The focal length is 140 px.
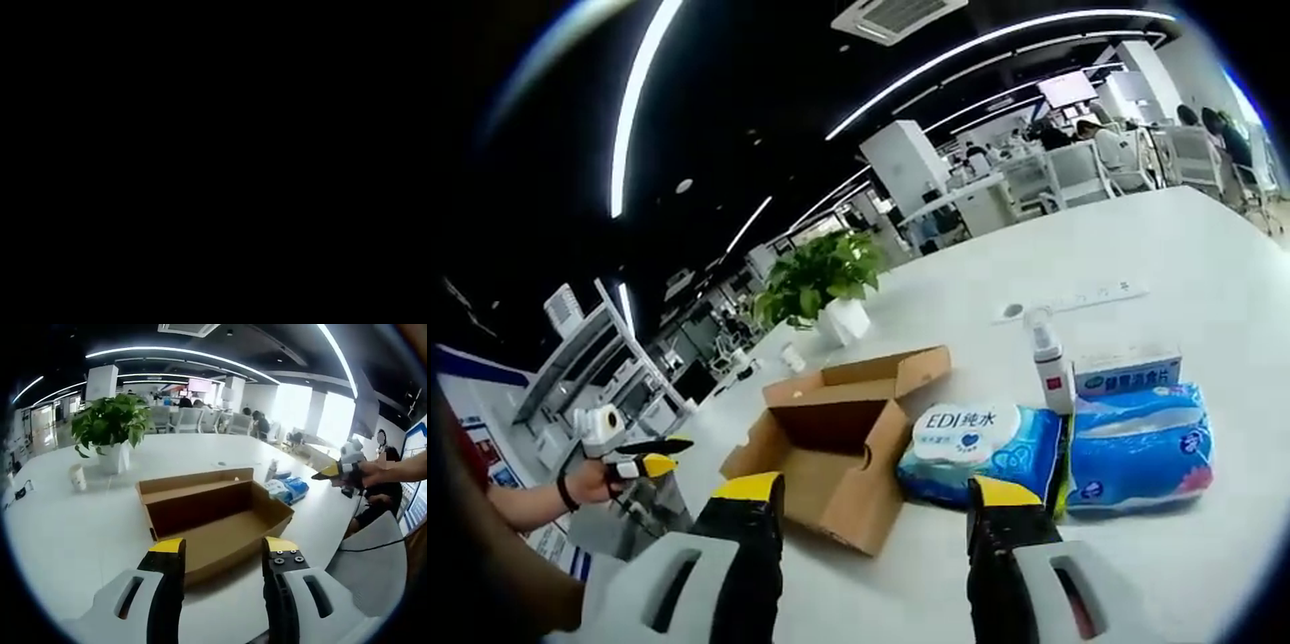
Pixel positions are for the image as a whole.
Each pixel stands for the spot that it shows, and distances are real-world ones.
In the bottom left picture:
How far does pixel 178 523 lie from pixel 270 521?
23.7 cm

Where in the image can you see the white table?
(73, 524)

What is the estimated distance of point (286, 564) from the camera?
2.51 inches

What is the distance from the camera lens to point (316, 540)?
322 millimetres

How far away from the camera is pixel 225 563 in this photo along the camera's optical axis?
0.199 meters

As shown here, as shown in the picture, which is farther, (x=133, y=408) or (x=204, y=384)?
(x=204, y=384)

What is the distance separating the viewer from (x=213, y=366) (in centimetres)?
434.8

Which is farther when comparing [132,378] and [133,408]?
[132,378]

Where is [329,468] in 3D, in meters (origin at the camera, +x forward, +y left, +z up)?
(0.277, -0.275, 0.026)

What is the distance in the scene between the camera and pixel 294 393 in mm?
4161

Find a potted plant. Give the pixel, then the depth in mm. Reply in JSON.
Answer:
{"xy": [112, 430], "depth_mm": 343}

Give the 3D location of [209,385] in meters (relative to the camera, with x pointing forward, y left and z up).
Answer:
(3.049, 0.267, 2.396)

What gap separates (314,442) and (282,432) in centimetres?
125.4

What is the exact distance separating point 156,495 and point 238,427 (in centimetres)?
304.2

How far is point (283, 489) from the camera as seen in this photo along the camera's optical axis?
1.364 feet

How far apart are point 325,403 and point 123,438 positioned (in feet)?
18.227

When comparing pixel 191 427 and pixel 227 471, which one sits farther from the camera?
pixel 191 427

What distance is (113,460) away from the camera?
0.412 meters

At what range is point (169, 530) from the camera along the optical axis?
29.6 centimetres
